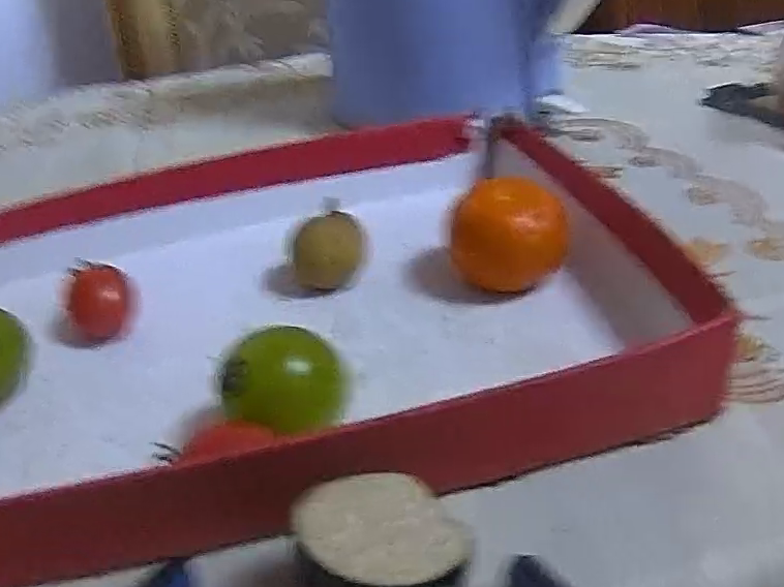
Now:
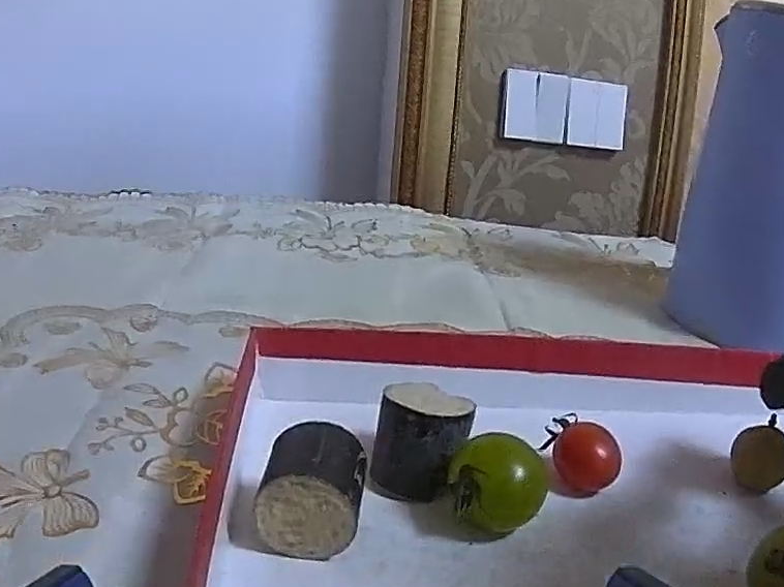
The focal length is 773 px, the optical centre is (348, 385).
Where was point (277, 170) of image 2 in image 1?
[13, 82]
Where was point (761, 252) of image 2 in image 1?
[393, 26]
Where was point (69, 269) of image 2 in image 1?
out of view
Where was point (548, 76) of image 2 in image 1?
out of view
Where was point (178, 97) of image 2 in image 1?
out of view
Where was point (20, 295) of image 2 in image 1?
out of view
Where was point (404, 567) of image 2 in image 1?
out of view
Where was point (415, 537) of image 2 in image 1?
out of view
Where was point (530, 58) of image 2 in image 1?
out of view
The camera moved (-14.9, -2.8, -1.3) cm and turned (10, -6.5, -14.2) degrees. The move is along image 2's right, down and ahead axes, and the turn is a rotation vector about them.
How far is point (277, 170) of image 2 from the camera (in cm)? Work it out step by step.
Match in image 1: (13, 82)
Lens distortion: too large to triangulate
Depth ≈ 100.6 cm
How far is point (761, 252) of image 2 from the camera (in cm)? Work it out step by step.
Match in image 1: (393, 26)
Lens distortion: too large to triangulate
Depth ≈ 43.0 cm
